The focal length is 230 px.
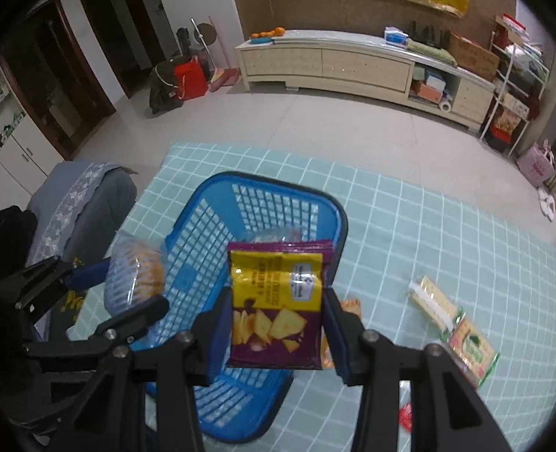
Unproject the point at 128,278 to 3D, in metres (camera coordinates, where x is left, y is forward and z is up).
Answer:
(0.095, 0.118, -0.033)

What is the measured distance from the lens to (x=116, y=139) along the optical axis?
5.113 ft

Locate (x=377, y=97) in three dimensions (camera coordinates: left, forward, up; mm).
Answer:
(-636, 1184, 834)

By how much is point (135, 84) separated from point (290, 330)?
386.2 centimetres

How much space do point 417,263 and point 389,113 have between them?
1241 millimetres

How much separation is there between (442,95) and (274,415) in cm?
165.3

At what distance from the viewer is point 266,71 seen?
1.279 meters

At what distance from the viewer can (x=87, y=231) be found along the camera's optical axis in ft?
1.645

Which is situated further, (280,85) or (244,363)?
(280,85)

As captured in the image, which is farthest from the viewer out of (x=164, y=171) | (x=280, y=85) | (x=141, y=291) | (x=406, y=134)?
(x=280, y=85)

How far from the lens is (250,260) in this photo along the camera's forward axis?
10.8 cm

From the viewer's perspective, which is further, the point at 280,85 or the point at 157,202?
the point at 280,85

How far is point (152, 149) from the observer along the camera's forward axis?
131.6cm

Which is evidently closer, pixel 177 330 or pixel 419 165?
pixel 177 330

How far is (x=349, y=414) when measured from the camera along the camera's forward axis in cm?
20.8

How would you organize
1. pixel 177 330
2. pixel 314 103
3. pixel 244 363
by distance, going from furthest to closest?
pixel 314 103 → pixel 177 330 → pixel 244 363

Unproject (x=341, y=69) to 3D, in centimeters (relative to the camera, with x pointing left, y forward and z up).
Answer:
(-38.9, 110.5, 96.6)

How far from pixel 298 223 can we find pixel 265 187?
0.062m

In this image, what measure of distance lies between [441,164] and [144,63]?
13.159 feet

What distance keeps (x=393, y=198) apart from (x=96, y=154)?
7.628ft

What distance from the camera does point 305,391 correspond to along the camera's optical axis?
234 millimetres

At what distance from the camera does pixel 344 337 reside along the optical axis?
0.240ft

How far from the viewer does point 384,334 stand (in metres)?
0.257
